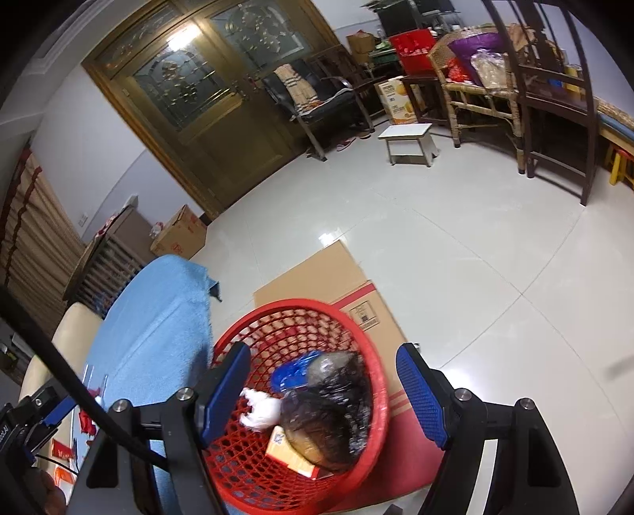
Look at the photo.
front-most of point 225,239, point 520,192 - point 520,192
point 232,274 camera distance - 1.60 meters
lens-to-point 484,319 distance - 0.67 meters
lens-to-point 228,120 distance - 1.97 meters
